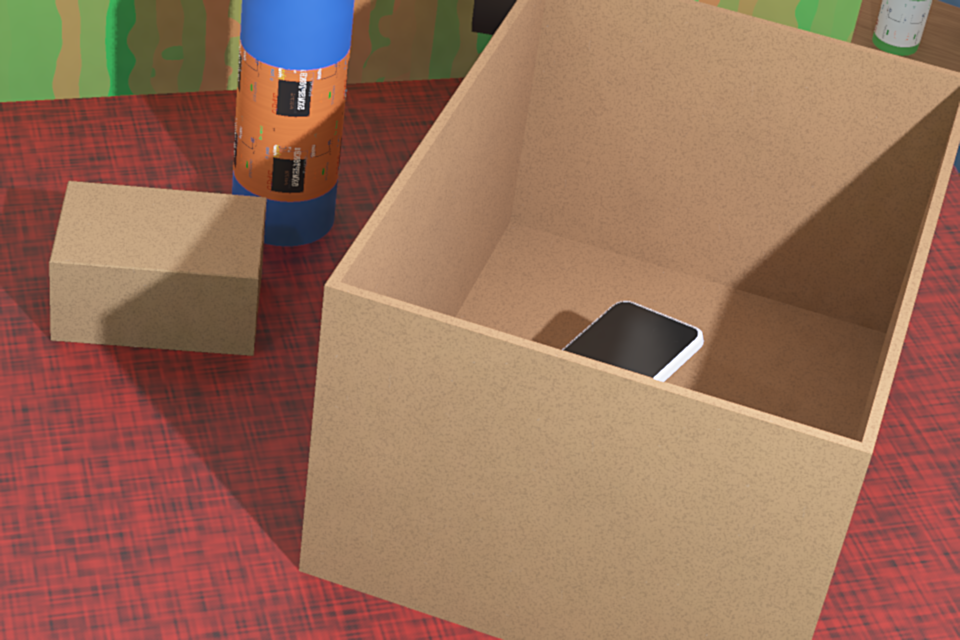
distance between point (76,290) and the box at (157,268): 0.06 meters
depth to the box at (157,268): 1.33 meters
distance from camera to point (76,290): 1.34 meters
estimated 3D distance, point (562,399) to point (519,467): 0.06 meters
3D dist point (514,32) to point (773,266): 0.28 meters
